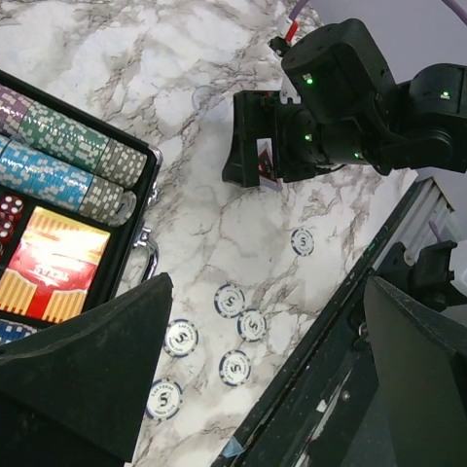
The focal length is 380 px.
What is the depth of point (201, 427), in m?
0.40
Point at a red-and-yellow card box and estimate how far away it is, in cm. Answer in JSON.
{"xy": [44, 284], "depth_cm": 32.1}
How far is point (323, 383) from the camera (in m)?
0.51
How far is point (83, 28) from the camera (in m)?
0.42
